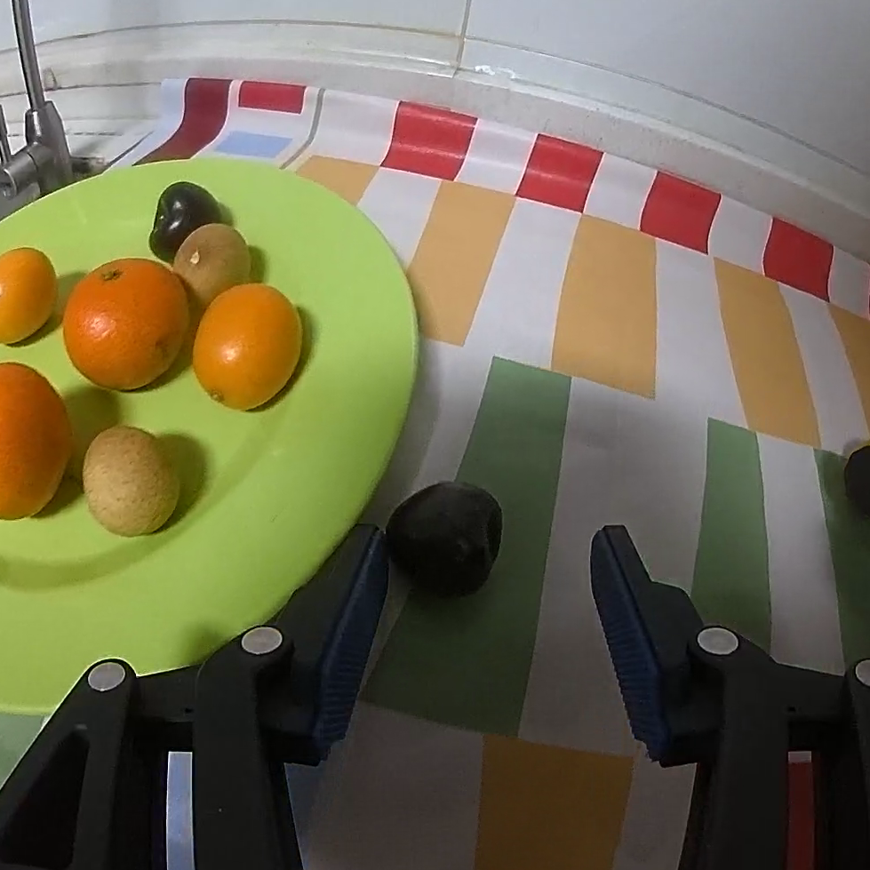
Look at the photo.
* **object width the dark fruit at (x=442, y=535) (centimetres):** 2.5
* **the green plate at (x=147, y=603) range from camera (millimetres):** 99
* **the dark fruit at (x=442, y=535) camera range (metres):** 0.113
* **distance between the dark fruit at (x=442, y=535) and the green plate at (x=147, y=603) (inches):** 2.8
